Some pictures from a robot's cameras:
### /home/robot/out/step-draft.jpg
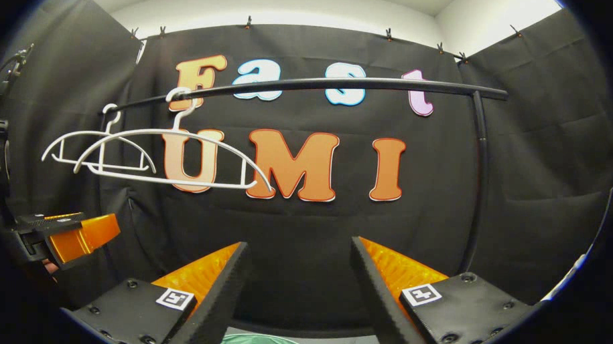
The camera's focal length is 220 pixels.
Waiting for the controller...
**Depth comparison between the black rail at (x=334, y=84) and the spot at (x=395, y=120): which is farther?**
The spot at (x=395, y=120)

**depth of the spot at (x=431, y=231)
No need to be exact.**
939 mm

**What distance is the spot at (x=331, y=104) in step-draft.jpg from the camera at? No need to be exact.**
914 mm

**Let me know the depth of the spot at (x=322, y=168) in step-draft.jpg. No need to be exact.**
895 mm

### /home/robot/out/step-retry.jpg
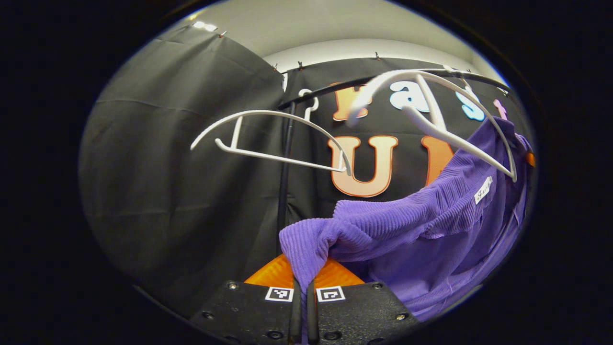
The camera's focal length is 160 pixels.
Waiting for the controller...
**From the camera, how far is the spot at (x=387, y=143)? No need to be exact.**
598 mm

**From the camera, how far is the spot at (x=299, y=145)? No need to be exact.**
836 mm

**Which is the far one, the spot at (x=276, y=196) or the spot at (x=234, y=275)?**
The spot at (x=276, y=196)

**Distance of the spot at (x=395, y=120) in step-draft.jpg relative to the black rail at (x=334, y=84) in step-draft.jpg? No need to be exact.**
779 mm

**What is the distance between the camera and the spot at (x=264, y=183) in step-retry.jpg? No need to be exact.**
689 mm

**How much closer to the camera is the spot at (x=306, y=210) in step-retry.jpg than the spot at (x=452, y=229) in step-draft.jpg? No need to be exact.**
165 mm

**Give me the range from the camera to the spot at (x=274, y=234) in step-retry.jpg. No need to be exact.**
672 mm

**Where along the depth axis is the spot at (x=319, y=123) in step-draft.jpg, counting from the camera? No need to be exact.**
902 mm

